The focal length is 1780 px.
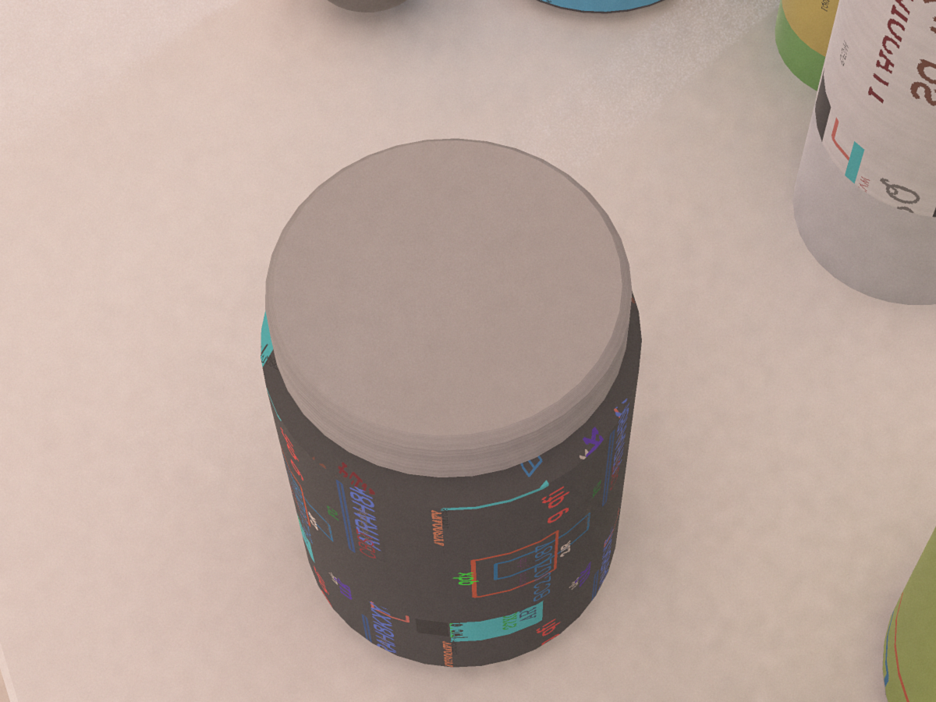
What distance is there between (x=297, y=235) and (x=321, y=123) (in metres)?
0.159

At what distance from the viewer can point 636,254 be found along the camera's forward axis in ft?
1.537

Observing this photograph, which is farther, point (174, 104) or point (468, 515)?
point (174, 104)

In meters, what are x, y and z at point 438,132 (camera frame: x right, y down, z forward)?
(-0.008, -0.060, 0.490)

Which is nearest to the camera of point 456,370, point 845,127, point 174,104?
point 456,370

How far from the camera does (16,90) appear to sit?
19.68 inches

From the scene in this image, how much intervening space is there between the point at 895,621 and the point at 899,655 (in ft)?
0.036

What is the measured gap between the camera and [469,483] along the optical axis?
33.0 centimetres

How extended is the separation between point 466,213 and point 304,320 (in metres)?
0.038

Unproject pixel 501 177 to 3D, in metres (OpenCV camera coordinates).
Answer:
(0.007, -0.034, 0.345)

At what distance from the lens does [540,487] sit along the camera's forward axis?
33.3 cm

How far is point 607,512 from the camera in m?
0.377

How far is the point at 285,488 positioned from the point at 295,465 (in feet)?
0.273

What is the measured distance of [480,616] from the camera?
14.95 inches

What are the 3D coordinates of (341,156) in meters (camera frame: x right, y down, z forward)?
(-0.035, -0.053, 0.486)

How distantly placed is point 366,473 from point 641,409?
0.129 m

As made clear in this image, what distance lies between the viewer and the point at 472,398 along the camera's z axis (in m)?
0.320

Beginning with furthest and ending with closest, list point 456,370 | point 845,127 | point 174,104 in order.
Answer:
point 174,104 > point 845,127 > point 456,370

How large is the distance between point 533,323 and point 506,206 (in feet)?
0.087

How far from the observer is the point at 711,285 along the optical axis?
0.463m

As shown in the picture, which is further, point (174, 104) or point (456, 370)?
point (174, 104)

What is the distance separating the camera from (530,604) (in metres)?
0.383
